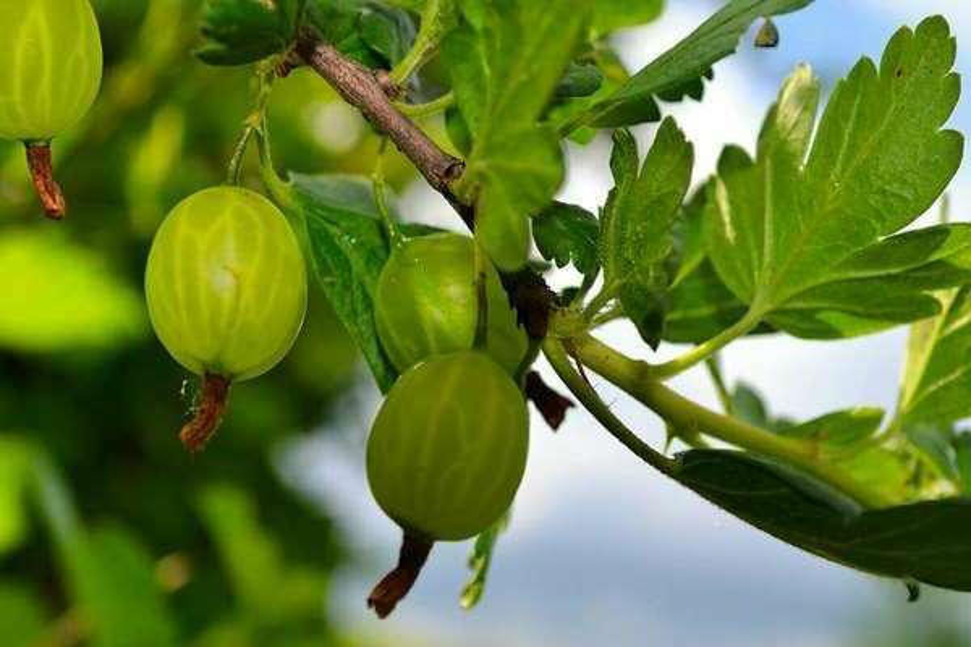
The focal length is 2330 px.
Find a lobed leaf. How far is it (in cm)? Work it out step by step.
Location: (845, 196)
Edges: (774, 325), (945, 21)
Apparent size = √((945 - 774)² + (325 - 21)²) = 349 px
True size ≈ 3.5 cm
Depth = focal length · true size / apparent size = 2330 · 3.5 / 349 = 23.4 cm
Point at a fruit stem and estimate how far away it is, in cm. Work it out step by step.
Location: (481, 296)
Edges: (476, 238), (483, 348)
Apparent size = √((483 - 476)² + (348 - 238)²) = 110 px
True size ≈ 1.0 cm
Depth = focal length · true size / apparent size = 2330 · 1.0 / 110 = 21.2 cm
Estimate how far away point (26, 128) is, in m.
0.212
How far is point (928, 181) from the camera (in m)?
0.225
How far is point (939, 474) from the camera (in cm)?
27.8
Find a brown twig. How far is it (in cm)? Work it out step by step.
Location: (419, 157)
Edges: (313, 34), (546, 329)
Apparent size = √((546 - 313)² + (329 - 34)²) = 376 px
True size ≈ 3.4 cm
Depth = focal length · true size / apparent size = 2330 · 3.4 / 376 = 21.1 cm
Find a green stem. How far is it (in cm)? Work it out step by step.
Location: (714, 422)
Edges: (575, 351), (889, 503)
Apparent size = √((889 - 575)² + (503 - 351)²) = 349 px
True size ≈ 3.6 cm
Depth = focal length · true size / apparent size = 2330 · 3.6 / 349 = 24.0 cm
